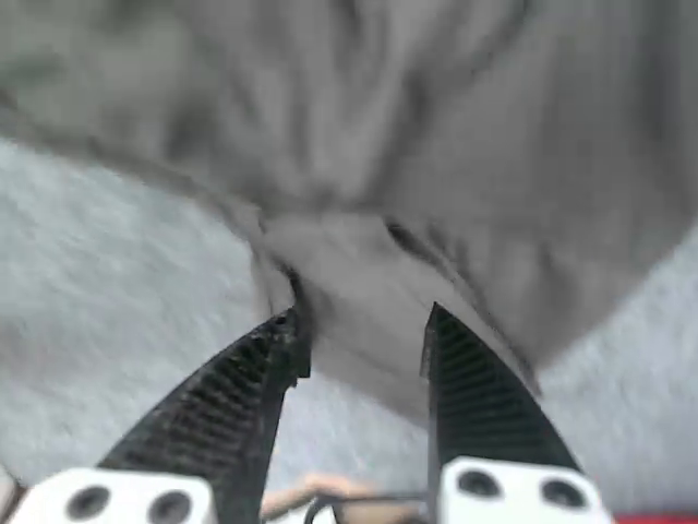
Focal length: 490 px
### Which one is closer up, the spot at (381, 221) or the spot at (279, 58)?
the spot at (279, 58)

### Which one is closer up, the spot at (665, 96) or the spot at (620, 269)?
the spot at (665, 96)

### the depth at the spot at (673, 86), in centimeters? A rough figure will do. Spell it out.
fourteen centimetres

### More than 30 centimetres between the camera and the spot at (237, 200)? True or false?
false

### I'd like the distance from the camera to the spot at (664, 159). [centimeters] A rough figure will do. Spell it out.
sixteen centimetres

### Measure the spot at (664, 159) to the spot at (237, 200), straight line. [centimeters] A rough figure will do. Spell it out.
fourteen centimetres

